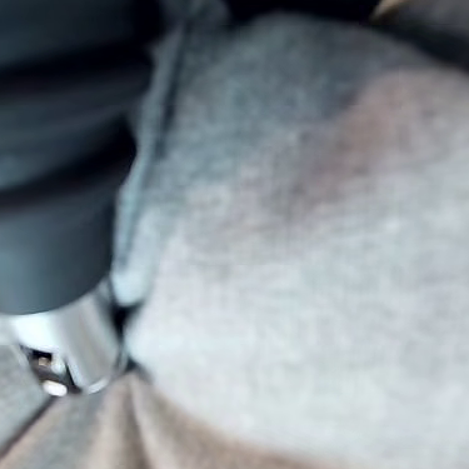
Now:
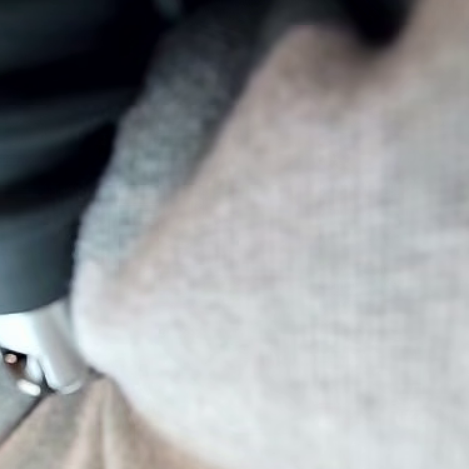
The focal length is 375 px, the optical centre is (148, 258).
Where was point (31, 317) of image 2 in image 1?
moved
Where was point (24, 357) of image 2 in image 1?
on the gripper
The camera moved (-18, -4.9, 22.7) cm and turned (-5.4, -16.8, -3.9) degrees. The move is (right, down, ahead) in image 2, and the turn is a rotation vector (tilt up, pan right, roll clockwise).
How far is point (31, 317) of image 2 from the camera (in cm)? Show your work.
Match in image 1: it moved, so can't triangulate
Depth by eye ≈ 7.5 cm
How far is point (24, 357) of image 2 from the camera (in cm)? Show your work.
Match in image 1: it moves with the camera, so can't triangulate
Depth by eye ≈ 8.2 cm
